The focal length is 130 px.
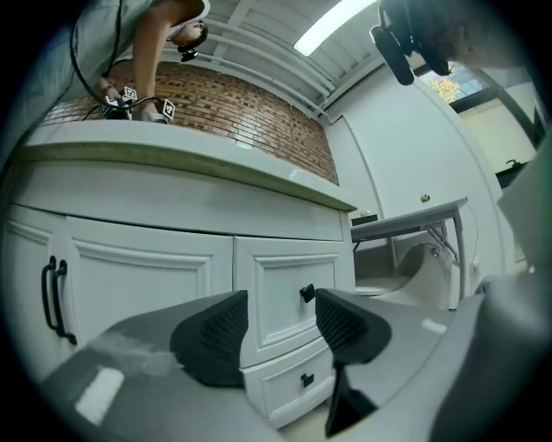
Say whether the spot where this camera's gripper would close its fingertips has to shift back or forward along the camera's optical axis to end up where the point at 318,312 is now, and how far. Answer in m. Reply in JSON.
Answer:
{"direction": "back", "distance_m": 0.023}

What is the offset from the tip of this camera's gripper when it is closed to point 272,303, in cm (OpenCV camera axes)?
(-1.9, 8.5, 9.1)

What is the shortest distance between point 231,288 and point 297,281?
124mm

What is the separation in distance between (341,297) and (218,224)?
0.18 meters

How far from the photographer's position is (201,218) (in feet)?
0.57

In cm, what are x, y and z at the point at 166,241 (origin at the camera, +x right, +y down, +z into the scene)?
(-14.8, 2.5, 14.1)

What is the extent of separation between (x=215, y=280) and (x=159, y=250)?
0.09 m

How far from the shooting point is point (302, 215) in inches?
11.14

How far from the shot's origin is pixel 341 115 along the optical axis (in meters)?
1.33

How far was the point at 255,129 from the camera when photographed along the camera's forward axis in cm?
91.7

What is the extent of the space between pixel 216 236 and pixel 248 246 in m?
0.05

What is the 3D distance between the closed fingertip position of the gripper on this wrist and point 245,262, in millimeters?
100

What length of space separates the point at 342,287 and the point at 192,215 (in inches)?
14.52

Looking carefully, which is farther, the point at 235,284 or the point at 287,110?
the point at 287,110

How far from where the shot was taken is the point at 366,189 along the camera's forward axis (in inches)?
42.83

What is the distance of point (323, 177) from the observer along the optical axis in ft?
4.04

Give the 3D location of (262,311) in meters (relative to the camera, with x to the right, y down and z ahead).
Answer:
(-0.026, 0.145, 0.187)

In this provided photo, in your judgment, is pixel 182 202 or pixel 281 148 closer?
pixel 182 202

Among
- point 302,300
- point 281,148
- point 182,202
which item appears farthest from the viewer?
point 281,148

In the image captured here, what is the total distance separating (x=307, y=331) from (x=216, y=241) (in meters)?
0.25

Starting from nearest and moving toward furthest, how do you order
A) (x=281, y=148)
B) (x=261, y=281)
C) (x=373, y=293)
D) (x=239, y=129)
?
(x=261, y=281) → (x=373, y=293) → (x=239, y=129) → (x=281, y=148)

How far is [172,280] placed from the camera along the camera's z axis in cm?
13.5

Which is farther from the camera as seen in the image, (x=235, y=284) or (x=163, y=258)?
(x=235, y=284)

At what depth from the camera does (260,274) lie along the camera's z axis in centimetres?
19.9

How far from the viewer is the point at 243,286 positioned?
0.594 feet

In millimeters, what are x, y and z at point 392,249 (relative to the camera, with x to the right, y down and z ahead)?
(856, 201, 782)

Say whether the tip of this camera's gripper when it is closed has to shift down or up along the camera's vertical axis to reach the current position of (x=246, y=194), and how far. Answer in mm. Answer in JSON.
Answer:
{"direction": "up", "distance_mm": 102}
